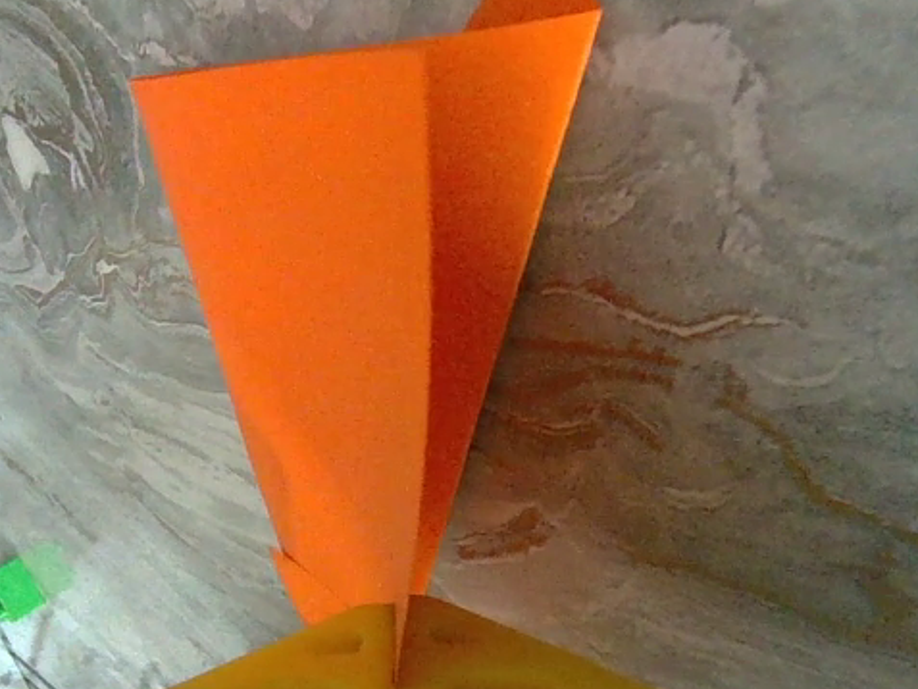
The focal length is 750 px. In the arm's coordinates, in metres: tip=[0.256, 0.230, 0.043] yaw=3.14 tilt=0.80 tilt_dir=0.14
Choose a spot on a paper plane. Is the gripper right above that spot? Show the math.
Paper plane: pixel (368, 314)
Going straight down, the gripper lands at: (533, 520)
Offset right in the picture ≈ -0.019 m
Offset up in the picture ≈ 0.033 m
Picture right, in the arm's axes = (cos(yaw), sin(yaw)) = (cos(3.14), sin(3.14)) = (-1.000, 0.002)
Picture up, in the arm's axes = (-sin(yaw), cos(yaw)) = (-0.002, -1.000)
Move = offset right * picture right + offset up * picture up = -0.019 * (-1.000, 0.002) + 0.033 * (-0.002, -1.000) = (0.019, -0.033) m
New position = tip + move = (0.256, 0.230) + (0.019, -0.033) = (0.275, 0.197) m
Distance to move = sqrt(0.019^2 + (-0.033)^2) = 0.038 m
Lined up (within 0.02 m)? 0.038 >= 0.02, so no
